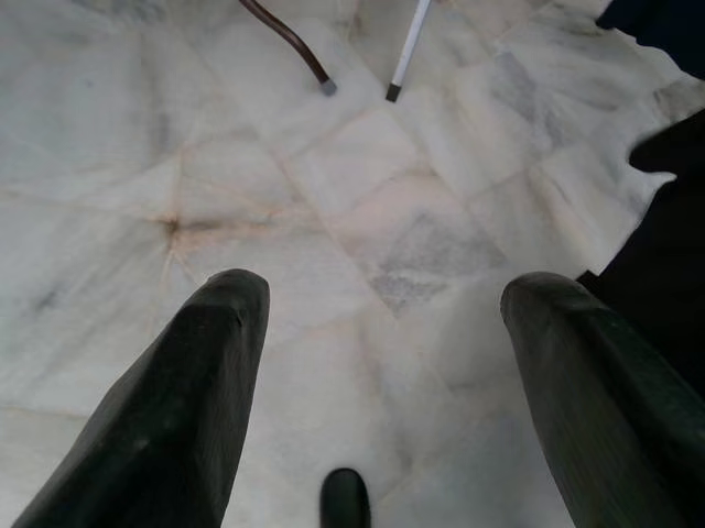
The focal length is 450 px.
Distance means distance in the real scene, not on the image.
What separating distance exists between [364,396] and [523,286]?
619 mm

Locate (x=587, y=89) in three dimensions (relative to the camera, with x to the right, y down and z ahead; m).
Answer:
(0.520, -0.390, 1.001)

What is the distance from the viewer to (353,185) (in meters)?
0.819

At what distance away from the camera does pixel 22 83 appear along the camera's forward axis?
2.705 feet

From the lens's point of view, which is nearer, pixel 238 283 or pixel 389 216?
pixel 238 283

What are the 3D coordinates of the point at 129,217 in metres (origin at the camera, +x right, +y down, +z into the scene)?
(-0.376, -0.075, 0.734)

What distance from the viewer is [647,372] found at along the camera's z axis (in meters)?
0.061

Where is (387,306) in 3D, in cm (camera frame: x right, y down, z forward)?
(5.0, 7.3, 74.1)

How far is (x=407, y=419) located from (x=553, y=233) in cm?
45.5

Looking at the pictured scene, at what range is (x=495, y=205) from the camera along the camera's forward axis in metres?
0.854

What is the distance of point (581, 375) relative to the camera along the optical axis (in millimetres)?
68

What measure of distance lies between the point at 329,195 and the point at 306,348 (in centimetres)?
27.8

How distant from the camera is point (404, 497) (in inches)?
25.22

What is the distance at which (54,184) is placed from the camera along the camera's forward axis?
753mm

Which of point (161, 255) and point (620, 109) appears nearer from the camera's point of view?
point (161, 255)

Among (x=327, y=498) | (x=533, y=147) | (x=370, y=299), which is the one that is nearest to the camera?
(x=327, y=498)

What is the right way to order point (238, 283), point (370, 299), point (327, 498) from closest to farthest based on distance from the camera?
1. point (238, 283)
2. point (327, 498)
3. point (370, 299)

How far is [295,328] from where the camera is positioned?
0.704 meters

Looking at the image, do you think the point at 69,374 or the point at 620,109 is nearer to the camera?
the point at 69,374

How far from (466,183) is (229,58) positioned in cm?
52.8

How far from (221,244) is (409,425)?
1.359ft

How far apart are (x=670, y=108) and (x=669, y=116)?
25 mm

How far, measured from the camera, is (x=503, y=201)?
86.0cm
